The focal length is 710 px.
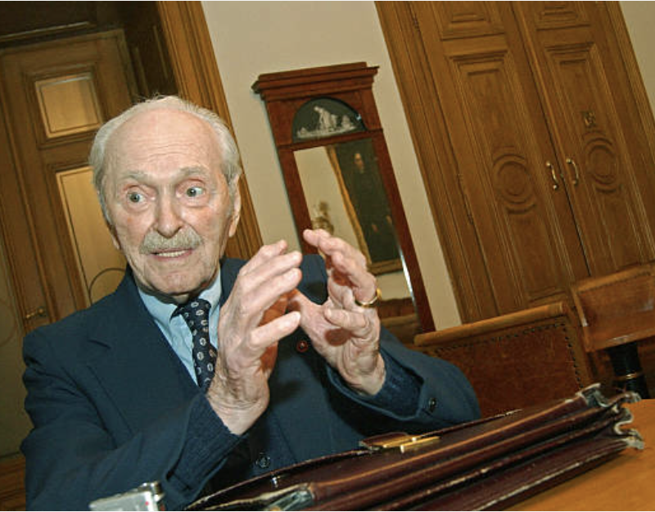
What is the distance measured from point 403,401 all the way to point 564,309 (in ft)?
4.53

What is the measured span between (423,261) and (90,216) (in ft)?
8.74

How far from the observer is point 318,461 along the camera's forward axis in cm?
85

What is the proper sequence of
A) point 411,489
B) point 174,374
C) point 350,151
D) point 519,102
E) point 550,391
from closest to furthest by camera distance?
point 411,489 → point 174,374 → point 550,391 → point 350,151 → point 519,102

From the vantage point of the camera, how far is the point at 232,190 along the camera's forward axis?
5.45 feet

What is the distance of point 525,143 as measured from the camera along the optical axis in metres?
5.28

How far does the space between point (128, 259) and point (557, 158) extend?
14.8 feet

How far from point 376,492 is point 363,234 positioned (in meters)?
3.79

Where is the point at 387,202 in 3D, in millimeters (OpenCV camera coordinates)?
(386, -341, 4570)

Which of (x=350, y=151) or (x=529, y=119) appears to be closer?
(x=350, y=151)

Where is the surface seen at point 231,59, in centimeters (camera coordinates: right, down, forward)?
(-60, -122, 441)

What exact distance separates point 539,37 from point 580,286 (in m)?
2.83

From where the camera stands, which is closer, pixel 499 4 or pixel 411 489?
pixel 411 489

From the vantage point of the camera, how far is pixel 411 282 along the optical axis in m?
4.54

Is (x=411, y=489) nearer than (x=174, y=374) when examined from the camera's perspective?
Yes

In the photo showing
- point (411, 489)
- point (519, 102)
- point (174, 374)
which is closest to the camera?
point (411, 489)

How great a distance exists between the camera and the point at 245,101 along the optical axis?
4383mm

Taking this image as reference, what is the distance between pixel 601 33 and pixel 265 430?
5.47 m

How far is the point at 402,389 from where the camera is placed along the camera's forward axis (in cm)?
133

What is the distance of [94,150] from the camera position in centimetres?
155

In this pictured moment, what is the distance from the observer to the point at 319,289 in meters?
1.63

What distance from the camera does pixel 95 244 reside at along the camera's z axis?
556 cm

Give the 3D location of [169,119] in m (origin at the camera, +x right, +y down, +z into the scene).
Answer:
(-0.34, -0.29, 1.51)
